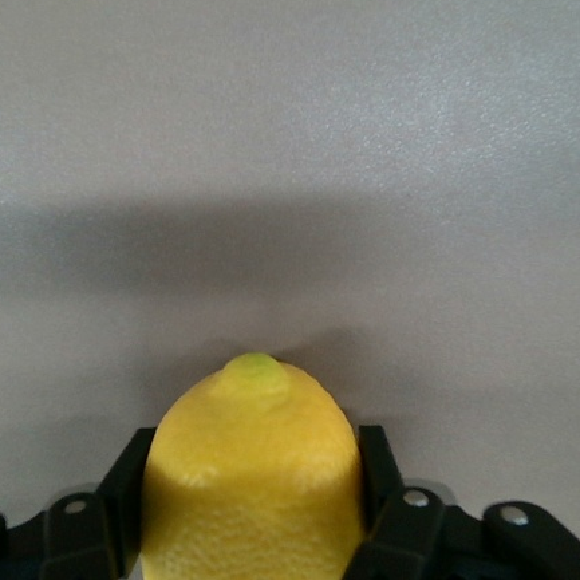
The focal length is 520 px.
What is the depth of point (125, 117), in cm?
15.5
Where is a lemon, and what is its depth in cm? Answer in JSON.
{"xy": [253, 486], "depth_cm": 11.8}
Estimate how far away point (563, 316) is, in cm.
15.9
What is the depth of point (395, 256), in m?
0.16
